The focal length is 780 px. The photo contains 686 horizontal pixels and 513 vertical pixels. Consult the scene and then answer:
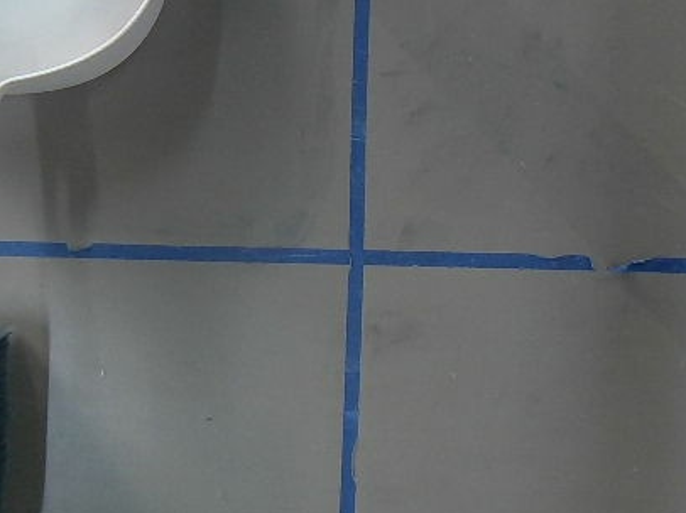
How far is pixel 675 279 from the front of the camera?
51.7cm

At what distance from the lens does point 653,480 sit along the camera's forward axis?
516 millimetres

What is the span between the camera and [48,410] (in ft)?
1.65

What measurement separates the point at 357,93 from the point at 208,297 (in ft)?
0.54

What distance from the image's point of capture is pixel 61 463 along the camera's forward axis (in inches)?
19.82

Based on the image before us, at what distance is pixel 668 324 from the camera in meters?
0.52

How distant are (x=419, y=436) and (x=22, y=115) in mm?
334

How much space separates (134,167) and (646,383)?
36.2 centimetres

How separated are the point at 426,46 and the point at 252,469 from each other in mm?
299

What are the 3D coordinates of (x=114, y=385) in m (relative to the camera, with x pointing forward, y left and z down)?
(0.505, 0.150, 0.085)

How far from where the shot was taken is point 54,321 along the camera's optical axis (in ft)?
1.65

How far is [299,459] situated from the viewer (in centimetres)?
50.8

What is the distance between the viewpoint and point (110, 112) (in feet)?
1.66

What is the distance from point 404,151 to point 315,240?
0.08m

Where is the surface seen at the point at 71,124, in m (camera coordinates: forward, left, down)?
(0.504, 0.177, -0.087)

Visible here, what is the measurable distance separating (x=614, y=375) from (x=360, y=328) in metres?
0.17

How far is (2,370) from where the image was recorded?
495 mm

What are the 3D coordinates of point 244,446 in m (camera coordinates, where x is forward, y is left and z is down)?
(0.507, 0.065, 0.125)
